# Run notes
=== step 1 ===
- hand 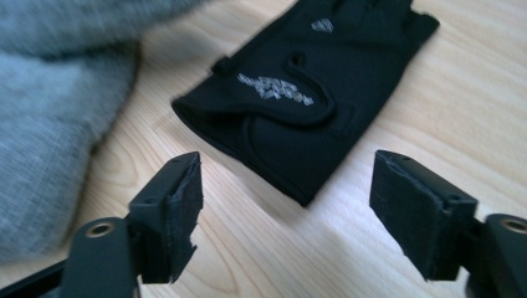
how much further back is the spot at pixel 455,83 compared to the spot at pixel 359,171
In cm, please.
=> Around 2.8 centimeters, I think.
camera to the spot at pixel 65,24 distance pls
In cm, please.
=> The spot at pixel 65,24 sits about 14.1 centimeters away.
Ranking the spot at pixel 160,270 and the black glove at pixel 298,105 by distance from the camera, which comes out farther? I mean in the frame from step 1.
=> the black glove at pixel 298,105
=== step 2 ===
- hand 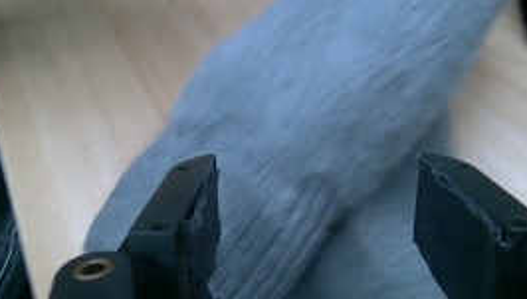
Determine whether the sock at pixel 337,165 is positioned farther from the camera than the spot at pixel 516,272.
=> Yes
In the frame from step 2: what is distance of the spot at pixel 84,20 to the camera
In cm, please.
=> Roughly 27.9 centimeters.
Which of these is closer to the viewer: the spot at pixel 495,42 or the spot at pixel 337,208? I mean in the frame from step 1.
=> Pretty sure it's the spot at pixel 337,208.
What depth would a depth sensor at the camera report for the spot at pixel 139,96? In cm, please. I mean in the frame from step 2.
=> It's roughly 23.4 centimeters from the lens.
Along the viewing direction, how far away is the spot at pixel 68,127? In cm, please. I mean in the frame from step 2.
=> About 23.2 centimeters.
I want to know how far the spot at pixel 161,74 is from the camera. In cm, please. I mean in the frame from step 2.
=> About 24.0 centimeters from the camera.
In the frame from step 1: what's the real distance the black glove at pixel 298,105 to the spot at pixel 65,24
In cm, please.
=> It's about 12.9 centimeters.
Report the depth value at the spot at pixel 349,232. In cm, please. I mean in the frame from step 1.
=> About 12.7 centimeters.
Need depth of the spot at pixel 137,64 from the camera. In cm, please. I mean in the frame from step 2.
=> I'd estimate 24.8 centimeters.
